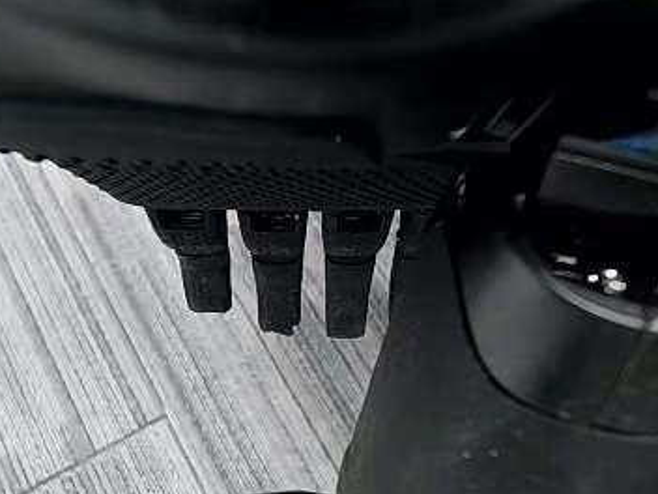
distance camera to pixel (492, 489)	0.061m.
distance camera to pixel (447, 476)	0.063m.
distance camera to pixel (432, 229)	0.065m.
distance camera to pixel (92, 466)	0.500m.
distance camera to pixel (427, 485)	0.065m.
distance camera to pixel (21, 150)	0.063m.
